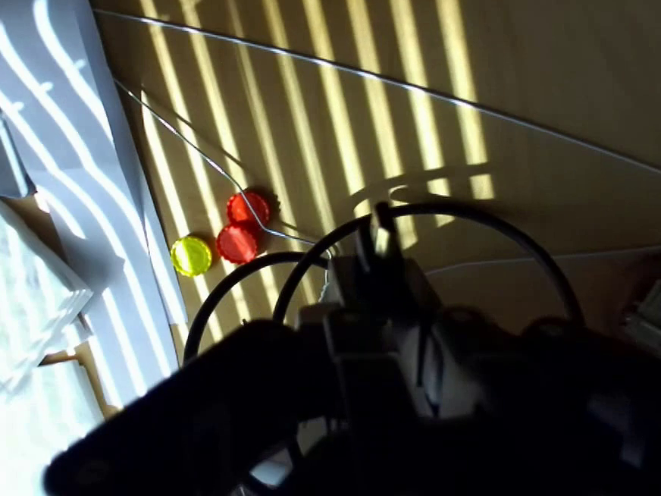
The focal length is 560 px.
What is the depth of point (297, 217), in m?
0.399
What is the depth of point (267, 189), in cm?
39.7
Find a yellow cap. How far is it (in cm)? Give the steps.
Position in the image: (190, 248)
Opposite edges: (182, 238), (200, 274)
Apparent size = sqrt((200 - 182)^2 + (274 - 238)^2) = 40 px
Physical size ≈ 3.0 cm
Depth = focal length * physical size / apparent size = 560 * 3.0 / 40 = 42.0 cm
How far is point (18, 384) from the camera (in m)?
0.475
